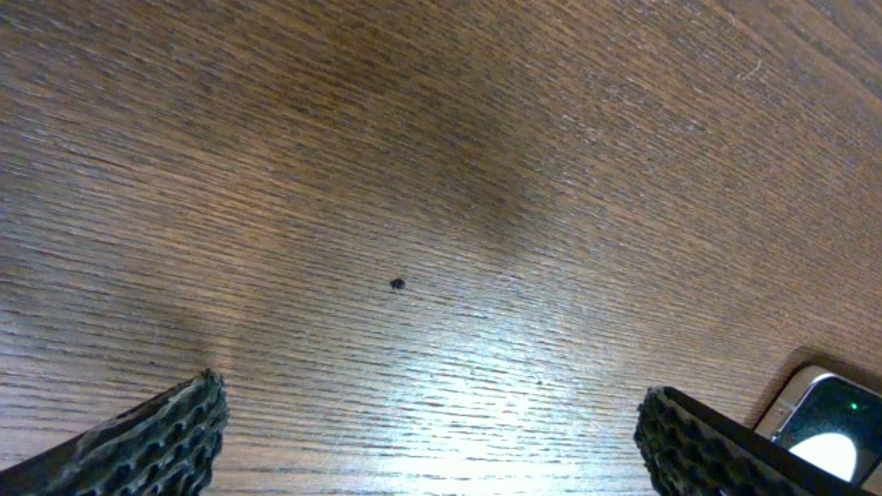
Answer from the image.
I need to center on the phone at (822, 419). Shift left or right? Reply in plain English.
Right, judging by the image.
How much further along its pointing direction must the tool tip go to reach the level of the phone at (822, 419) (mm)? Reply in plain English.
Approx. 52 millimeters.
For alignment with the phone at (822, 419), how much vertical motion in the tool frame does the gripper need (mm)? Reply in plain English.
Nudge it 59 millimeters down.
